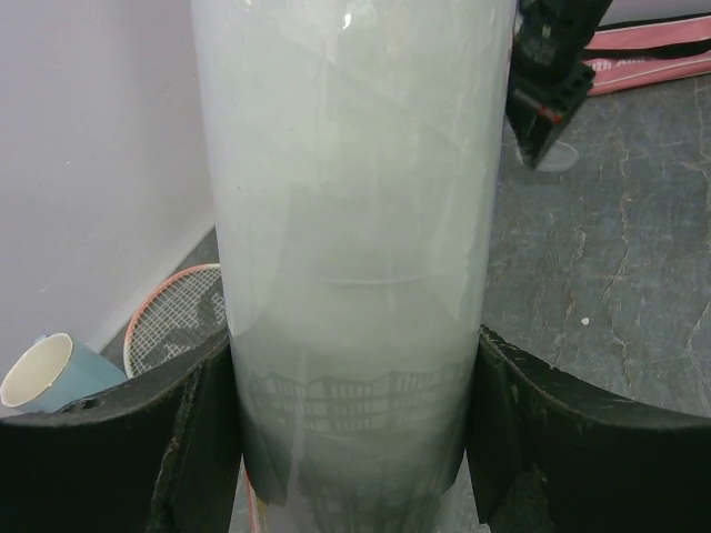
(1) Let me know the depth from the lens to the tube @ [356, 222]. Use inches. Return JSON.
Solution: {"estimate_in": 3.1}
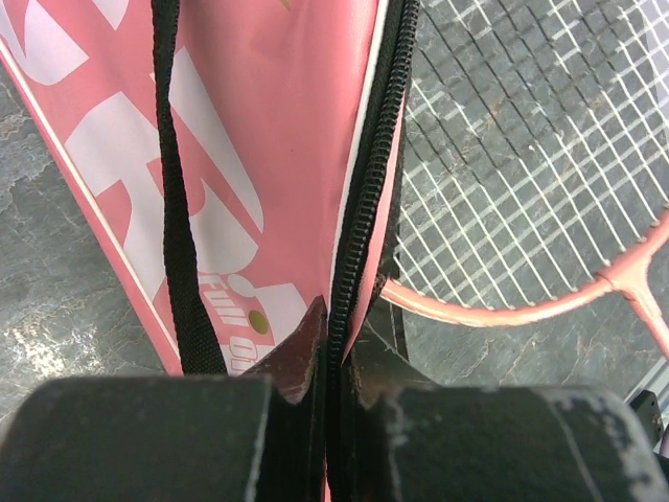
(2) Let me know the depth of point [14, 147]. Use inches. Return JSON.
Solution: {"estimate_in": 8.0}
